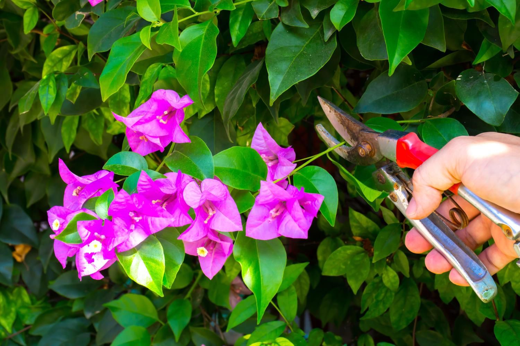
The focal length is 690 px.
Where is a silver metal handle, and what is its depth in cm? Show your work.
Position in the image: (439, 234)
Endpoints: (379, 169), (494, 297)
Size in pixels = sqrt((494 - 379)**2 + (297 - 169)**2) = 172 px
Real size ~ 9.9 cm
Depth = focal length * real size / size in pixels = 690 * 9.9 / 172 = 39.7 cm
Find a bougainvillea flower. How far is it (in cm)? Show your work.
Position in the image: (156, 122)
Endpoints: (130, 145), (188, 96)
Size in pixels = sqrt((188 - 130)**2 + (145 - 96)**2) = 76 px
Real size ~ 4.4 cm
Depth = focal length * real size / size in pixels = 690 * 4.4 / 76 = 39.9 cm
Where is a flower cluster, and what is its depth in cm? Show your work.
Position in the image: (176, 199)
Endpoints: (48, 212), (320, 195)
Size in pixels = sqrt((320 - 48)**2 + (212 - 195)**2) = 273 px
Real size ~ 14.9 cm
Depth = focal length * real size / size in pixels = 690 * 14.9 / 273 = 37.7 cm
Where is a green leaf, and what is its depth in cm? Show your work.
Position in the image: (261, 267)
Endpoints: (254, 239), (259, 322)
Size in pixels = sqrt((259 - 254)**2 + (322 - 239)**2) = 83 px
Real size ~ 4.7 cm
Depth = focal length * real size / size in pixels = 690 * 4.7 / 83 = 39.1 cm
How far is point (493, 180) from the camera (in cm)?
35.2
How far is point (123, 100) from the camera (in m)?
0.508
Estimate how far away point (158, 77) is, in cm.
43.6
